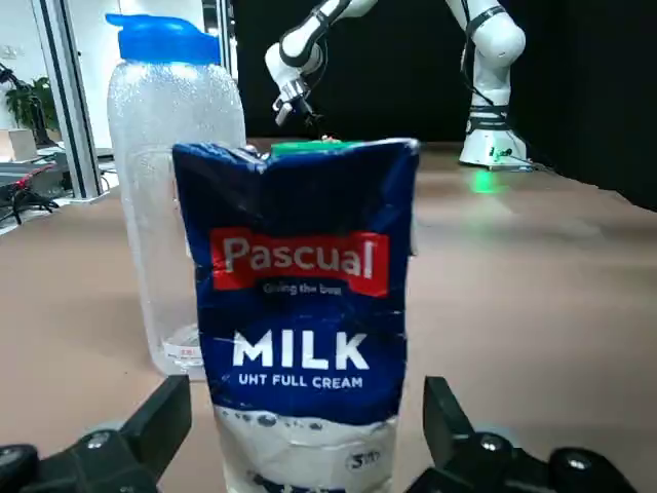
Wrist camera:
Q1. Does the spot at pixel (x=46, y=347) lie farther from the camera than the spot at pixel (x=190, y=290)?
[a] Yes
[b] No
A1. a

Q2. Does the spot at pixel (x=477, y=23) lie farther from the camera than the spot at pixel (x=641, y=106)?
[a] No
[b] Yes
A2. b

Q3. Does the spot at pixel (x=475, y=266) lie farther from the camera than the spot at pixel (x=114, y=330)?
[a] Yes
[b] No
A3. a

